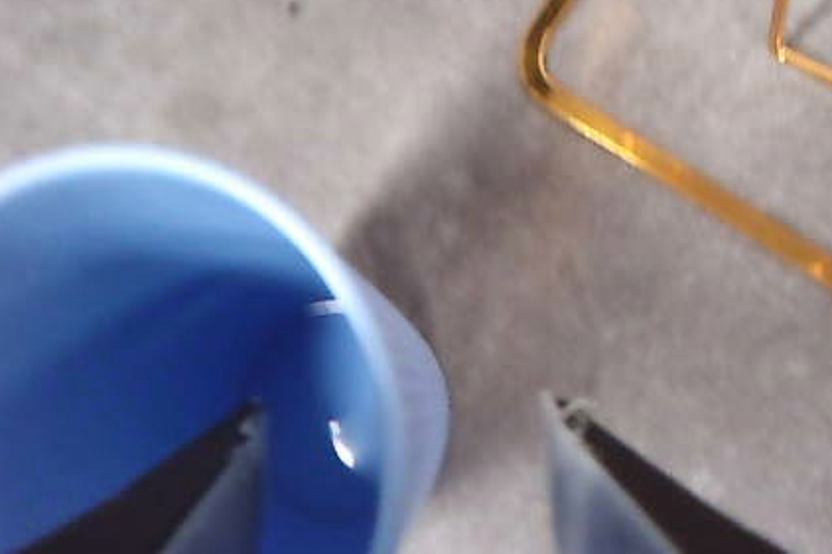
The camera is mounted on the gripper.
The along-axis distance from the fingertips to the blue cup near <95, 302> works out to 1.1 in.
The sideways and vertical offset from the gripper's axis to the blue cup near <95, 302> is 2.2 in to the left and 0.3 in up.
